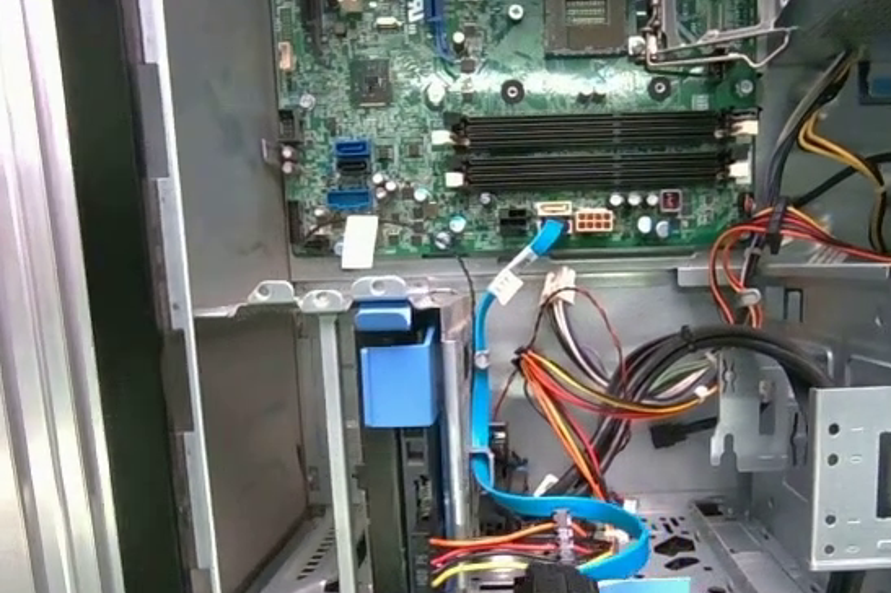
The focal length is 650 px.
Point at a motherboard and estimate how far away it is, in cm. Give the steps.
Position in the image: (473, 98)
Opposite edges: (280, 107), (754, 107)
Span in pixels = 754 − 280 = 474 px
Actual span ≈ 24.2 cm
Distance from the camera = focal length × actual span ÷ span in pixels = 650 × 24.2 ÷ 474 = 33.2 cm
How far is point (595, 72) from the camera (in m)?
0.33
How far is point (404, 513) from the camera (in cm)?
21.6
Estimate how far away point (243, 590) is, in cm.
25.2
